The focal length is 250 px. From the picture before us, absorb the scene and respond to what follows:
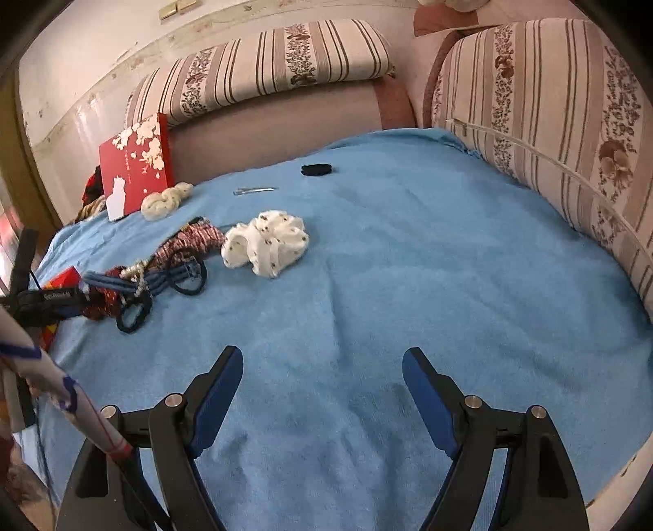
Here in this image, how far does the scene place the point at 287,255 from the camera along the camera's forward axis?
0.238m

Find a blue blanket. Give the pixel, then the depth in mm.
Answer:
(408, 266), 210 mm

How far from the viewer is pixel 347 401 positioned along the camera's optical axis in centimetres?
13.7

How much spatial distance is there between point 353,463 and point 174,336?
18.3 cm

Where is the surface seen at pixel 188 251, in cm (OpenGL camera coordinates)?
(-15.2, 3.5, -25.3)

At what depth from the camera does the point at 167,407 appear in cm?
6.4

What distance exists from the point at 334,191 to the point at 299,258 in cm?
14.4

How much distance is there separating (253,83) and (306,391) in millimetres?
614

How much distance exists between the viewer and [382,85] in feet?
1.616

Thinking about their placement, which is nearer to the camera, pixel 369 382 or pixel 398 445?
pixel 398 445

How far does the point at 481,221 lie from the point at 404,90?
0.532 m

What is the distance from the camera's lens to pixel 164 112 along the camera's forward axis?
17.06 inches

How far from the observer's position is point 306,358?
0.164 meters

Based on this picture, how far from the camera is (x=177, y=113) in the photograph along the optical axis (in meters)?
0.446

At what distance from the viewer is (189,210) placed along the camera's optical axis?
400 mm

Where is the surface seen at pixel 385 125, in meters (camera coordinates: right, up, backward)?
(0.159, 0.394, -0.528)

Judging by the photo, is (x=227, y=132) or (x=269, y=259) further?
(x=227, y=132)

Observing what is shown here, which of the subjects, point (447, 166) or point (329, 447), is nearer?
point (329, 447)
